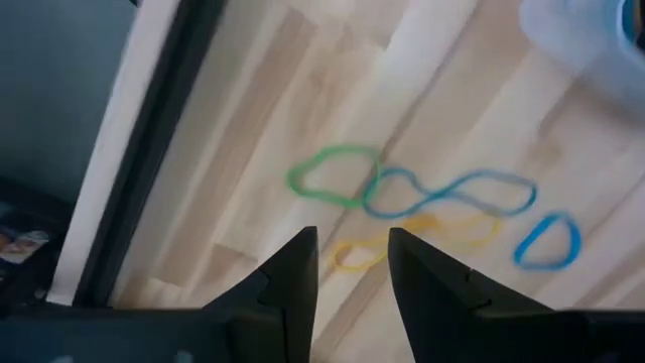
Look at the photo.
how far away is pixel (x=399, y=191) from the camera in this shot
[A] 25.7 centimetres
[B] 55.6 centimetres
A
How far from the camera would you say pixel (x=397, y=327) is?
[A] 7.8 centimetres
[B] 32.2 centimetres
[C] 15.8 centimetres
B
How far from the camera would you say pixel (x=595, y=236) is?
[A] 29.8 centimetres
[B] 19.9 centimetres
A
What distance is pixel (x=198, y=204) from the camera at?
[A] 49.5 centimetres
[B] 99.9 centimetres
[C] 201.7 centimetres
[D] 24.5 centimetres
D
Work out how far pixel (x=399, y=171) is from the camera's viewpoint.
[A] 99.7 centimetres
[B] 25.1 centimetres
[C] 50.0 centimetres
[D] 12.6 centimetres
B
